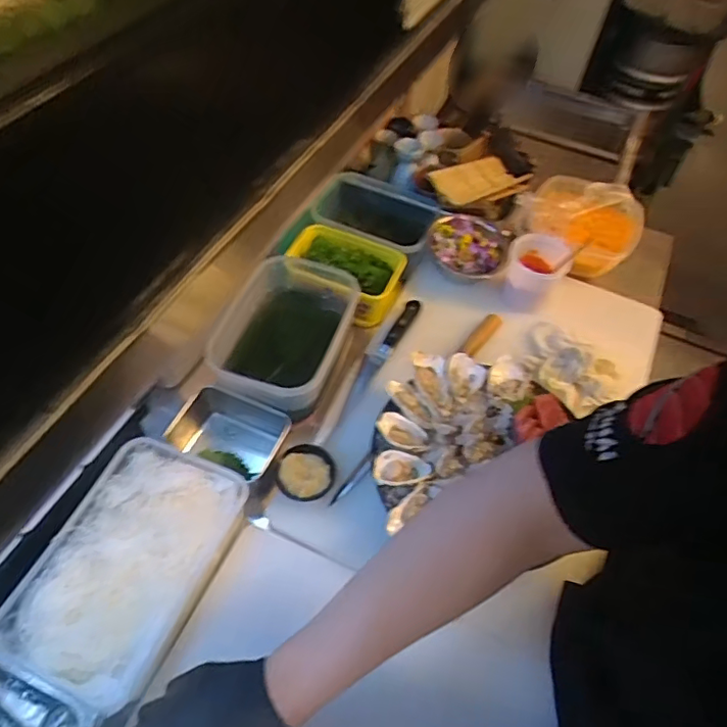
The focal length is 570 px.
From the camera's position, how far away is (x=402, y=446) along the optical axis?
679 mm

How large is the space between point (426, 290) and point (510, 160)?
32.9 centimetres

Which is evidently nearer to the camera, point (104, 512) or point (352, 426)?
point (104, 512)

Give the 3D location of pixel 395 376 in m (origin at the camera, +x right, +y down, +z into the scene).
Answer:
(0.048, 0.019, 0.843)

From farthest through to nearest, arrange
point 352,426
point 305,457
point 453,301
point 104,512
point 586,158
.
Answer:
point 586,158 > point 453,301 > point 352,426 > point 305,457 > point 104,512

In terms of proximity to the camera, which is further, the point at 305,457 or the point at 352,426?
the point at 352,426

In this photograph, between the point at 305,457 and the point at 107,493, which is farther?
the point at 305,457

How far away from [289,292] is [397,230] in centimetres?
25.1

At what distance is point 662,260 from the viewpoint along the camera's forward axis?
109.0cm

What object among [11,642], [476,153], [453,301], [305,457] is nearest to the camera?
[11,642]

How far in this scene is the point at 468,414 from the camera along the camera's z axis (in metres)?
0.700

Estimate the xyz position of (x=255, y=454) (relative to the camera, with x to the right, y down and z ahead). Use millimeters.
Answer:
(-143, 122, 763)

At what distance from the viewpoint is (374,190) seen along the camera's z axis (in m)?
0.977

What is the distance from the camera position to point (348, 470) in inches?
28.20

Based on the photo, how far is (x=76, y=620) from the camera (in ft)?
1.804

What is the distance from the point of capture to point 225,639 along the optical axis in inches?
26.30

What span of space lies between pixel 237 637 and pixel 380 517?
0.217 metres

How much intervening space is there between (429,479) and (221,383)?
289 millimetres

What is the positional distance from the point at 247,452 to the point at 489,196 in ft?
1.866

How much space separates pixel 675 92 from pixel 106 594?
196.9 centimetres

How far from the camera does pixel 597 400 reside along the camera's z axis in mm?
800

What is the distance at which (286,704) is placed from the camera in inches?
18.30

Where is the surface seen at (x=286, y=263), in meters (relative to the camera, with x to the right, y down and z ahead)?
(-0.112, -0.145, 0.836)
